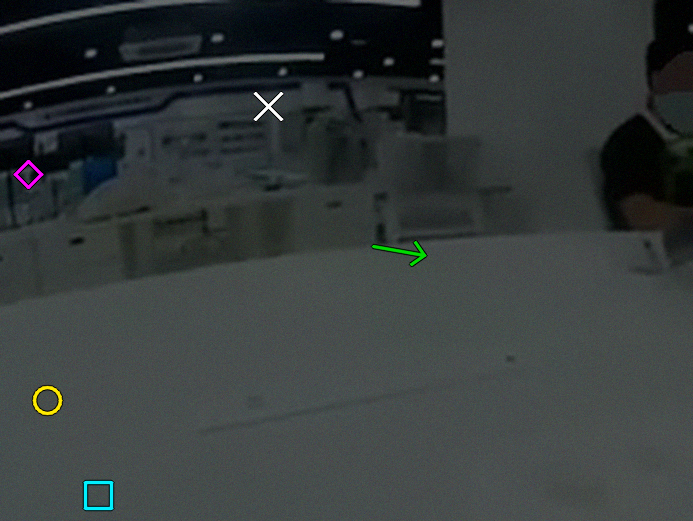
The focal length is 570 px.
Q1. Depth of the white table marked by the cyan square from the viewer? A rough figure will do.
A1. Its depth is about 27 centimetres.

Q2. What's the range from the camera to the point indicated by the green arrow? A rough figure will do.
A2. The point indicated by the green arrow sits about 91 centimetres away.

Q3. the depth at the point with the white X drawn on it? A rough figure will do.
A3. It's 574 centimetres away.

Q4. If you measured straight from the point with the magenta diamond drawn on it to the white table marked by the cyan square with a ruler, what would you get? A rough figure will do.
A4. Just about 564 centimetres.

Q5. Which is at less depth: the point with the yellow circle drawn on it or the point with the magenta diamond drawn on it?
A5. Going with the point with the yellow circle drawn on it.

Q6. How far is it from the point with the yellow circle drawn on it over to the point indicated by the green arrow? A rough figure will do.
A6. Around 63 centimetres.

